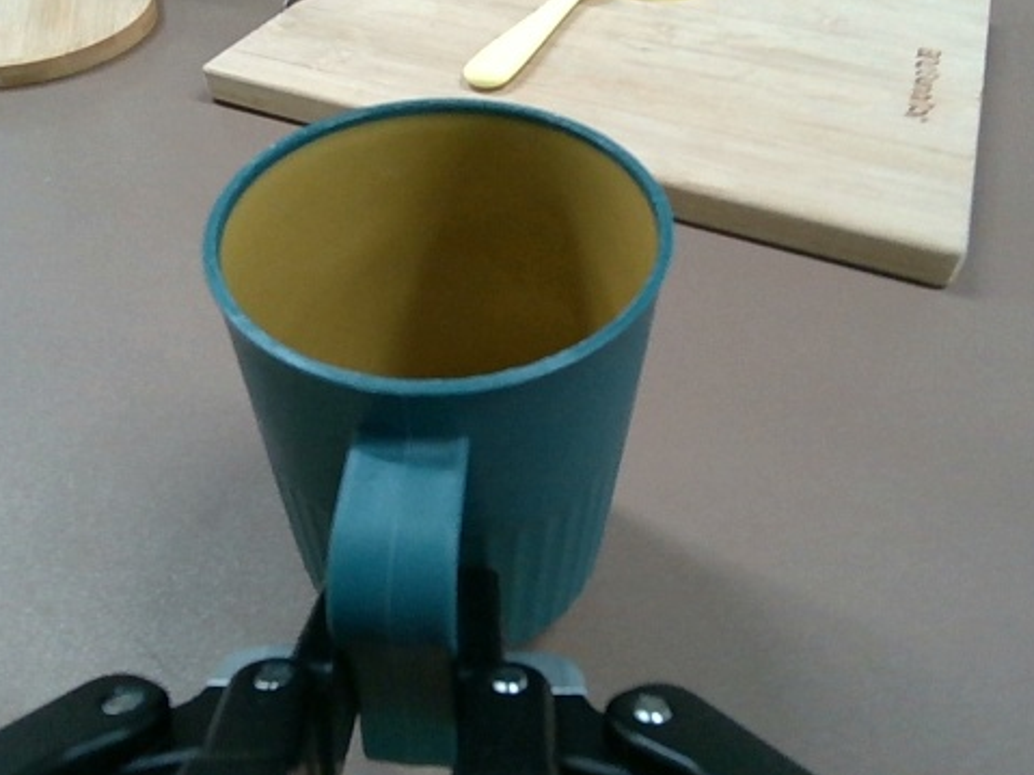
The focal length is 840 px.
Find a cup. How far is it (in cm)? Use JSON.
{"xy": [437, 270], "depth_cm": 19.7}
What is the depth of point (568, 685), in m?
0.148
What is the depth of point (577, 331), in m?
0.191
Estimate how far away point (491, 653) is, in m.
0.130
